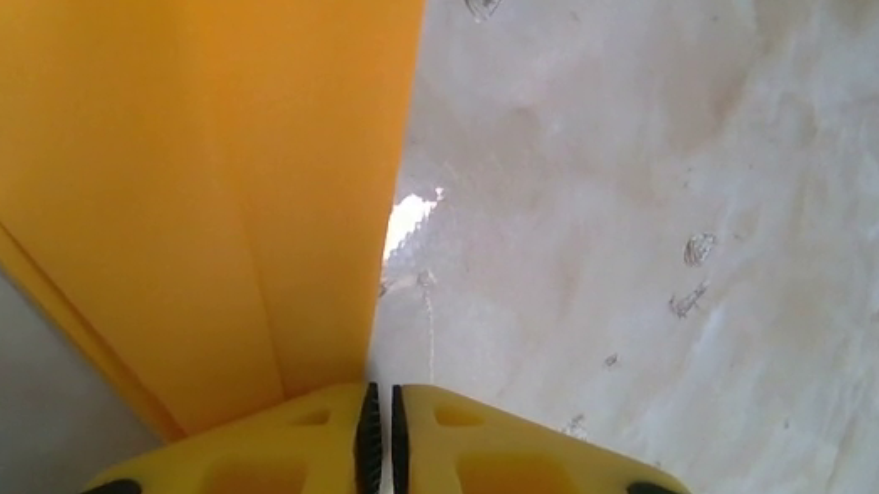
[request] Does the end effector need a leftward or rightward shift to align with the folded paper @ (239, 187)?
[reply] left
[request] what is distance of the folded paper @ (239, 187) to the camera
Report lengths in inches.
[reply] 3.3
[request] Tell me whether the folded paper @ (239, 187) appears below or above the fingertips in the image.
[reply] above
